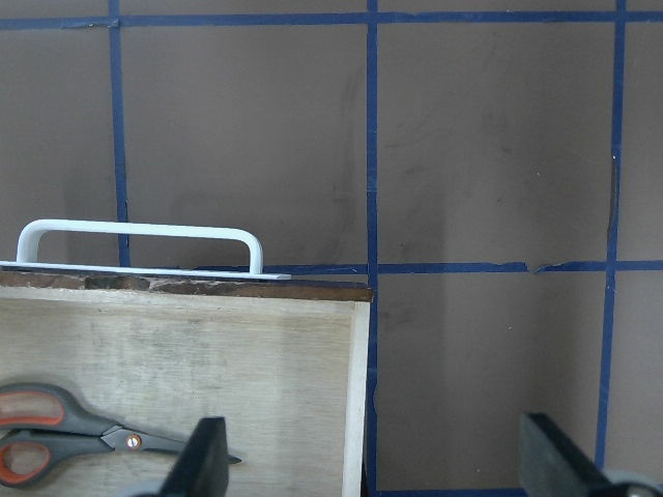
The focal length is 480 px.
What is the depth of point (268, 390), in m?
0.365
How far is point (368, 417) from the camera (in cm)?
49.3
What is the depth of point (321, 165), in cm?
46.8
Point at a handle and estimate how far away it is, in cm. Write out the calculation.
Pixel: (37, 406)
Endpoints: (56, 430), (59, 387)
Span in pixels = sqrt((59 - 56)**2 + (430 - 387)**2) = 43 px
Physical span ~ 3.0 cm
Depth = focal length * physical span / span in pixels = 480 * 3.0 / 43 = 33.5 cm
